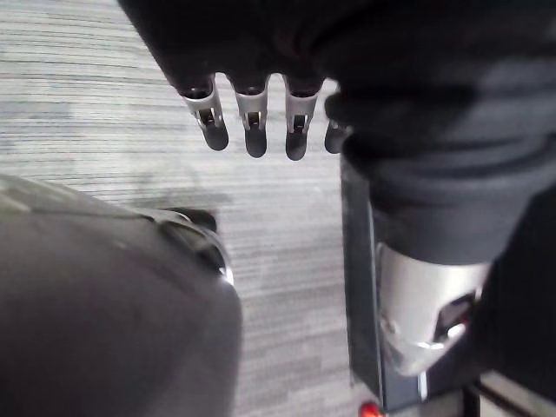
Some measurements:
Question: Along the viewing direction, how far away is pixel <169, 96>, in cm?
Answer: I'd estimate 57.3 cm.

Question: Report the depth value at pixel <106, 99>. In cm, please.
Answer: It's about 54.4 cm away.

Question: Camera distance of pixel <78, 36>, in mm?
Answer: About 529 mm.

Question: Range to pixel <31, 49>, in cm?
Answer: Pixel <31, 49> sits about 50.8 cm away.

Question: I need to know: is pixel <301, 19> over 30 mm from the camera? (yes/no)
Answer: yes

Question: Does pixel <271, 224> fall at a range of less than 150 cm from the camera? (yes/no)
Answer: yes

